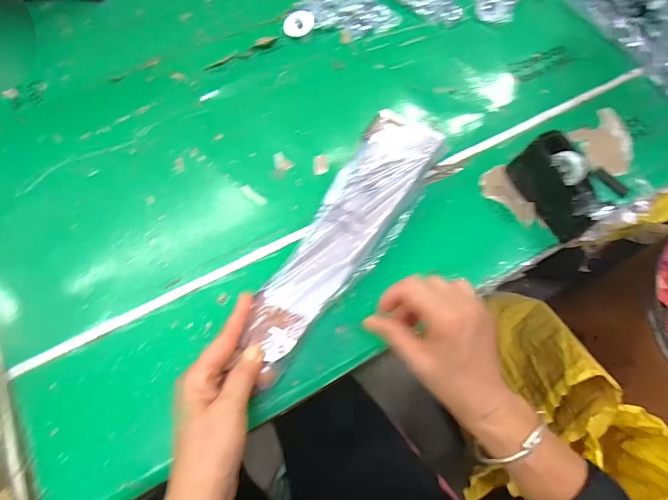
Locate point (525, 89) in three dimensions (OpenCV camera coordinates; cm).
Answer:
(26.4, -22.1, 53.9)

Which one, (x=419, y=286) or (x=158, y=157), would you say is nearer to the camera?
(x=419, y=286)

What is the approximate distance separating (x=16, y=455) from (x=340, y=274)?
1.078 ft

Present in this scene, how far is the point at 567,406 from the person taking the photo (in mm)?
633

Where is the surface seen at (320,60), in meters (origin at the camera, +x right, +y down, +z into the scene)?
(-0.018, -0.258, 0.532)

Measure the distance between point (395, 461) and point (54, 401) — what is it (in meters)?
0.383

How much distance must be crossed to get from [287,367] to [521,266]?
27.4cm

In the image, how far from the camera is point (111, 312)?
1.330 feet

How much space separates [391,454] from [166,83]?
563 mm

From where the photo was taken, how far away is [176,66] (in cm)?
52.7

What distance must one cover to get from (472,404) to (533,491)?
7.5cm

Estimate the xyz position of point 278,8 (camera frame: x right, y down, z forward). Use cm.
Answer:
(-8.0, -34.8, 56.1)

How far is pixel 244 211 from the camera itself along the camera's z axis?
453 mm

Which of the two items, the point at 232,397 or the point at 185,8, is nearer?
the point at 232,397

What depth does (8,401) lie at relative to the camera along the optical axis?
1.203ft

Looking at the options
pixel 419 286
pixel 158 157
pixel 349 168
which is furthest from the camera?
pixel 158 157

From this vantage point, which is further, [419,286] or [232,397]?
[419,286]

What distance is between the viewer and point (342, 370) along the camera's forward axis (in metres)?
0.397

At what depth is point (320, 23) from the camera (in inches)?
21.80

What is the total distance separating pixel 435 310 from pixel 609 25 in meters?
0.536

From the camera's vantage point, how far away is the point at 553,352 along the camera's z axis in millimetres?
624

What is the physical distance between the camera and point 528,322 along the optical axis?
2.389ft

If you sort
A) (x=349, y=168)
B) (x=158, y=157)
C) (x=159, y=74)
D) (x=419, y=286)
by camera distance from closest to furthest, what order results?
(x=419, y=286) < (x=349, y=168) < (x=158, y=157) < (x=159, y=74)
